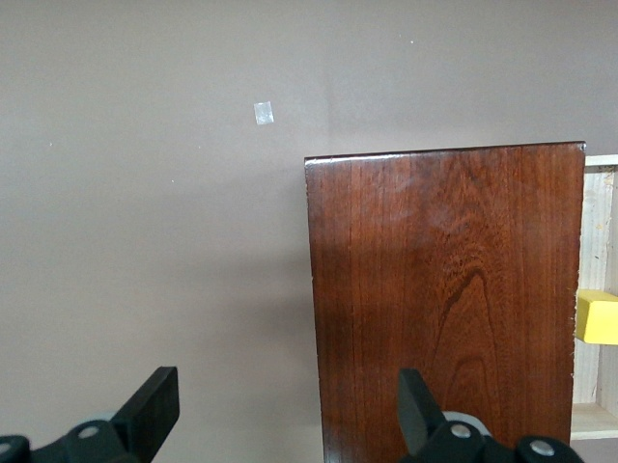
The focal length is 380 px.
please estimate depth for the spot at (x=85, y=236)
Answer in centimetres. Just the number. 56.7
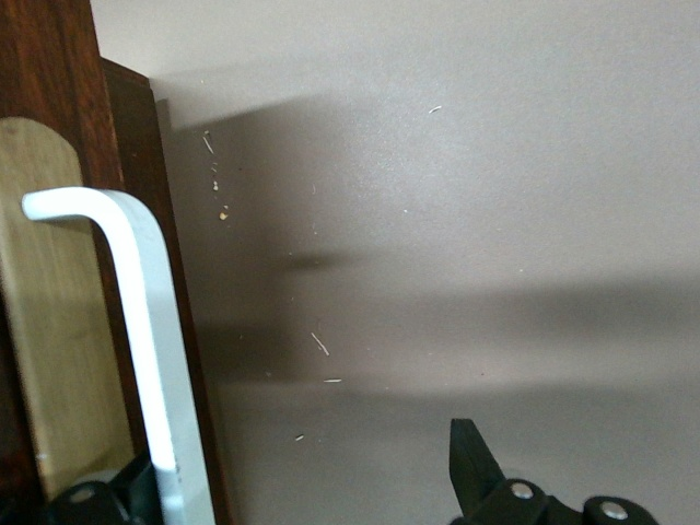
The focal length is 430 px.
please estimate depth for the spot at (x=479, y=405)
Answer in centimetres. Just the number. 24.0
